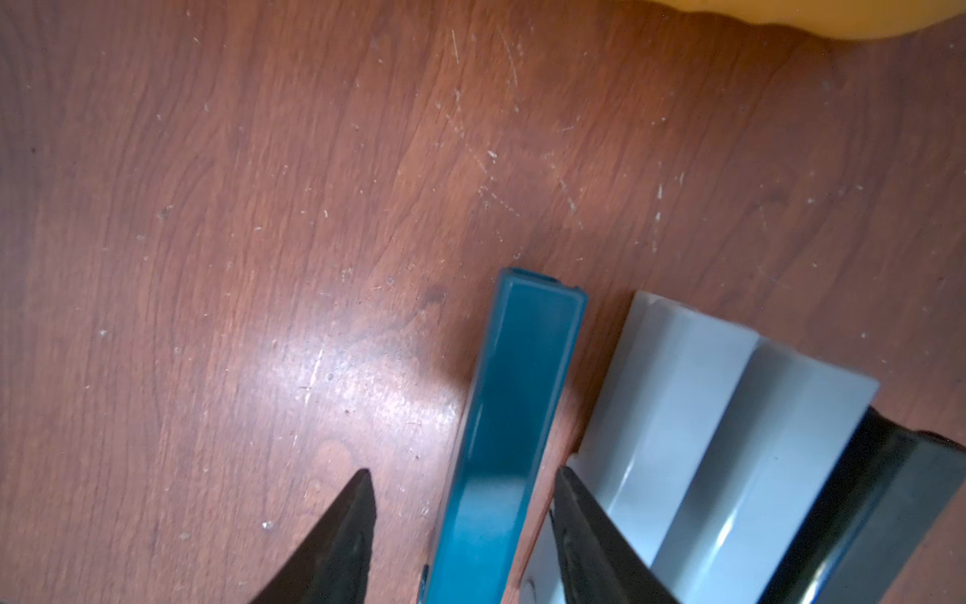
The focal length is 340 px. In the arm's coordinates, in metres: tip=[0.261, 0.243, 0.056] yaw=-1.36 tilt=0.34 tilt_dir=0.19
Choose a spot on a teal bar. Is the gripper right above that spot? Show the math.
Teal bar: pixel (502, 418)
Where the gripper would land: (471, 456)
Error right in the image: about 0.009 m
Error up in the image: about 0.013 m
Image right, in the arm's axes = (cos(yaw), sin(yaw)) = (cos(-1.36), sin(-1.36)) = (0.209, -0.978)
Image up, in the arm's axes = (-sin(yaw), cos(yaw)) = (0.978, 0.209)
Move = error right * image right + error up * image up = 0.009 * (0.209, -0.978) + 0.013 * (0.978, 0.209) = (0.015, -0.006) m
Target = tip + move = (0.261, 0.243) + (0.015, -0.006) = (0.276, 0.237) m
Distance to move = sqrt(0.015^2 + (-0.006)^2) = 0.016 m
Lined up (within 0.02 m)? 0.016 < 0.02, so yes
